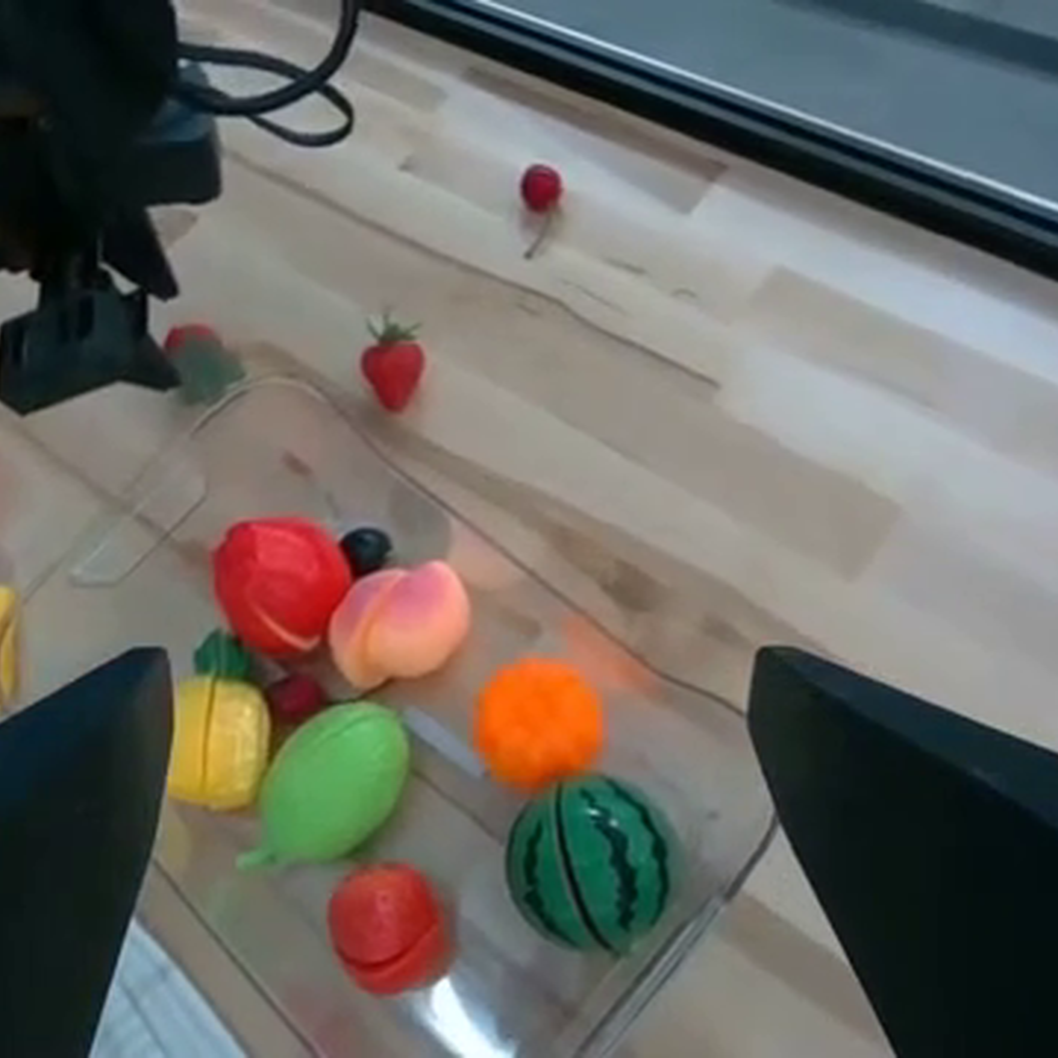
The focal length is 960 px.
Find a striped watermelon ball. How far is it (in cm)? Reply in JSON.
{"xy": [589, 841], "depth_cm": 32.7}
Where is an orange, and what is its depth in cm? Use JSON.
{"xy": [542, 715], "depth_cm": 36.9}
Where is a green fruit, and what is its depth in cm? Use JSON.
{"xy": [339, 765], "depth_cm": 37.7}
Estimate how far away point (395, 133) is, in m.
0.57
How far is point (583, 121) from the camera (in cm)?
54.3
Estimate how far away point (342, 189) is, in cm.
56.1
